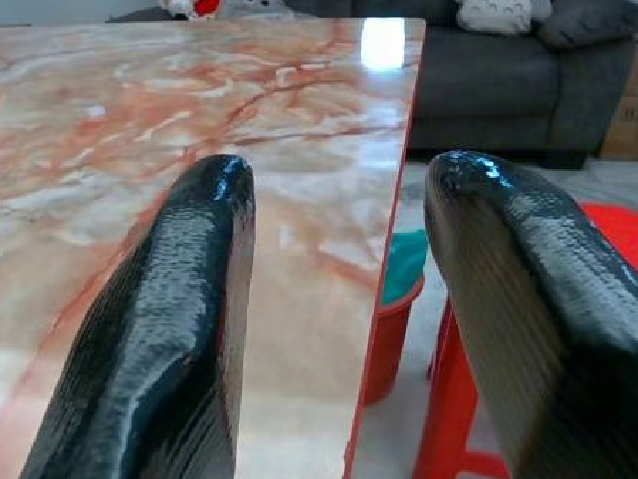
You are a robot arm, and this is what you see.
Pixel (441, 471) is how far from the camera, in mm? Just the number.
841
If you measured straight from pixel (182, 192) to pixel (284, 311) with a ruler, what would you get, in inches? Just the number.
7.4
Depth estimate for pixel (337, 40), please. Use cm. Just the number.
70.9
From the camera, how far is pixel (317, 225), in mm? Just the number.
320
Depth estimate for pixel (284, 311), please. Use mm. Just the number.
257
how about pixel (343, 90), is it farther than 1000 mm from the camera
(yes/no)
No.
